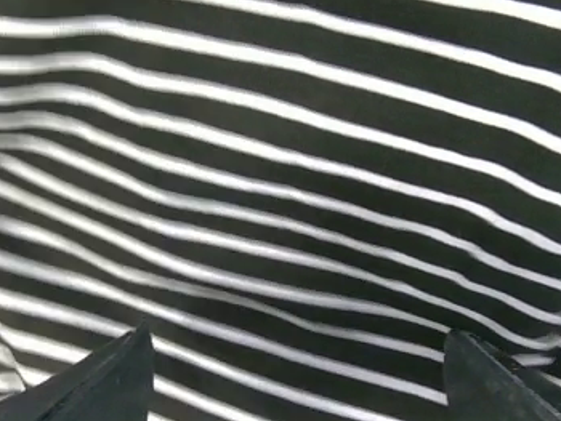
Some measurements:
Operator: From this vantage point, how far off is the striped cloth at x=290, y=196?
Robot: Around 14.8 cm
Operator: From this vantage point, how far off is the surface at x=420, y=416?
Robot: Around 16.2 cm
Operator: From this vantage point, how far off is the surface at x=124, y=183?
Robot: Around 16.0 cm
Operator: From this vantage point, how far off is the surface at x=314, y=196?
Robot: Around 14.6 cm
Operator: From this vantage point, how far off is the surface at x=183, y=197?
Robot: Around 15.6 cm
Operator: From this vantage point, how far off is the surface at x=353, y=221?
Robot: Around 14.6 cm
